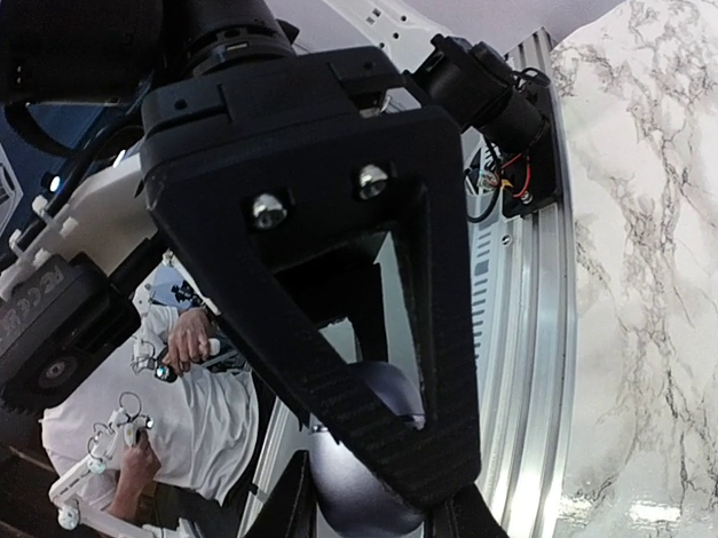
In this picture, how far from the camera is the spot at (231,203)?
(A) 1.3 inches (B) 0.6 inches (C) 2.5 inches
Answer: C
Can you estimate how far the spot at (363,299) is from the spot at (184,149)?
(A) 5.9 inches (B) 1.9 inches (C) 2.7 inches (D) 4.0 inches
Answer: D
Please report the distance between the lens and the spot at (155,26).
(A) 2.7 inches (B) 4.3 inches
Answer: B
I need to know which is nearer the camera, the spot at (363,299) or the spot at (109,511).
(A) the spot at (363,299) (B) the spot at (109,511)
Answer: A
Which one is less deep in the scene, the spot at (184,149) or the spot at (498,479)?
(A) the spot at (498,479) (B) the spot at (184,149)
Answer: B
